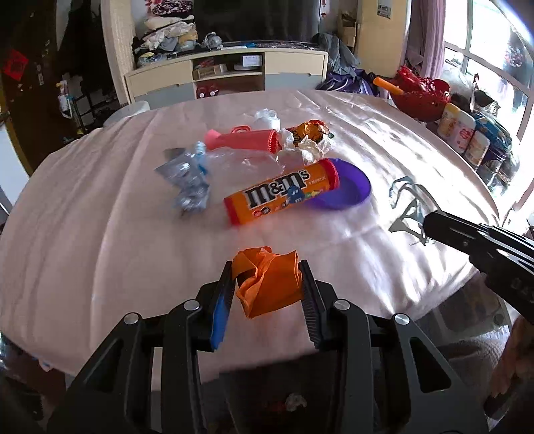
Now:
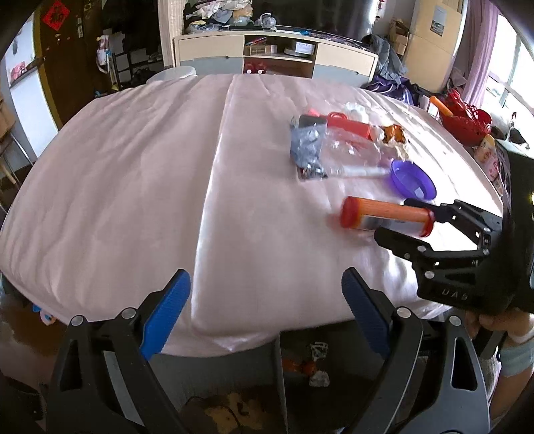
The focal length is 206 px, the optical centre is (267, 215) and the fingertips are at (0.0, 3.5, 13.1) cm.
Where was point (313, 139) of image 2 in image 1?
[185, 172]
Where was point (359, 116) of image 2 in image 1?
[268, 123]
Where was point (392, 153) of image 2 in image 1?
[297, 157]
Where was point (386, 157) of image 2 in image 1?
[290, 164]
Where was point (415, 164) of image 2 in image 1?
[341, 161]
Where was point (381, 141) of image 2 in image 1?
[290, 146]
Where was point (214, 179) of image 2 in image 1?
[105, 244]
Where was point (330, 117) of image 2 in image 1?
[231, 134]
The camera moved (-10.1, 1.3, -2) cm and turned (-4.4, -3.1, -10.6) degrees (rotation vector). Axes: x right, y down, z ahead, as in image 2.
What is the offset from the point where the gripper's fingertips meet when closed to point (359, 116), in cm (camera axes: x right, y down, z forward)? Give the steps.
In image 1: (268, 123)
Lens distortion: too large to triangulate
Depth ≈ 25.6 cm
Right of the camera ≈ 13.6 cm
Down from the camera ≈ -14.4 cm
Offset = (right, down, depth) - fingertips = (13.6, -14.4, 25.6) - (0.0, 3.5, 13.1) = (13.6, -17.9, 12.5) cm
Between the fingers? no
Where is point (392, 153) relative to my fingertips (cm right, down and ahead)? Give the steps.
In image 1: (297, 157)
Lens distortion: too large to triangulate
Depth ≈ 20.7 cm
Right of the camera ≈ 15.0 cm
Down from the camera ≈ -7.4 cm
Offset = (right, down, depth) - fingertips = (15.0, -7.4, 20.7) - (0.0, 3.5, 13.1) = (15.0, -10.9, 7.6) cm
Between the fingers? no
